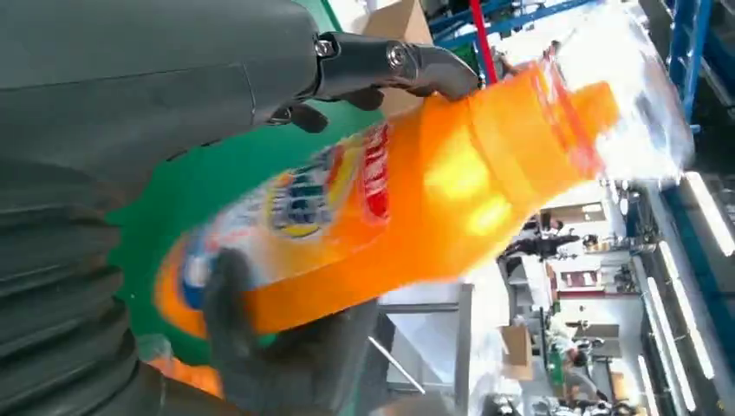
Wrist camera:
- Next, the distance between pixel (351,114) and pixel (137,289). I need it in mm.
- Roughly 475 millimeters in a straight line.
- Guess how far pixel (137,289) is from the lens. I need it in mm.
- About 295 millimeters.
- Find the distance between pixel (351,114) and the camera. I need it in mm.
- It's about 678 millimeters away.
